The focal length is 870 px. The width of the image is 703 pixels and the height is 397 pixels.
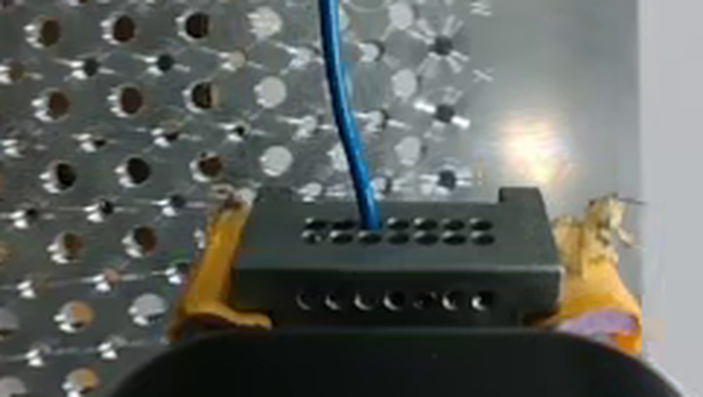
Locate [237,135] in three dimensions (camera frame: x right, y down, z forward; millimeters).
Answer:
(-33, -18, 255)

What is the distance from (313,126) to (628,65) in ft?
0.324

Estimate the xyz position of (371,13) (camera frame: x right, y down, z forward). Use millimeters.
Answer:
(6, -54, 255)

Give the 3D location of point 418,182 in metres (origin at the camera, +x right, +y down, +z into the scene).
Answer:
(0.020, -0.005, 0.263)

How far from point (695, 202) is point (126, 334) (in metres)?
0.182

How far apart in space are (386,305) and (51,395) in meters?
0.178

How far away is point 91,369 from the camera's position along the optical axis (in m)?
0.259

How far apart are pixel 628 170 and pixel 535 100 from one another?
3.7 cm

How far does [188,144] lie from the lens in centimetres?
25.4

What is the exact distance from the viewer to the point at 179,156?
0.833ft

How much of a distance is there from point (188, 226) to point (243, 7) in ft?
0.213

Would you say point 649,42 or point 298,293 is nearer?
point 298,293

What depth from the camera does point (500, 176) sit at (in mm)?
265

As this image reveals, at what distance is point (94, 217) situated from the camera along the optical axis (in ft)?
0.833

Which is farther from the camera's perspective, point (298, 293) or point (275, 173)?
point (275, 173)

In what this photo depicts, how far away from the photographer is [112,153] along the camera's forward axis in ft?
0.826

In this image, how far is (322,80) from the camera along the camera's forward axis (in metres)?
0.256

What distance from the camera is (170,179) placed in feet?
0.834

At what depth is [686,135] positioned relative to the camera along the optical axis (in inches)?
10.85

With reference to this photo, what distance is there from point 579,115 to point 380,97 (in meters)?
0.062

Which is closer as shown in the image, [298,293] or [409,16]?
[298,293]
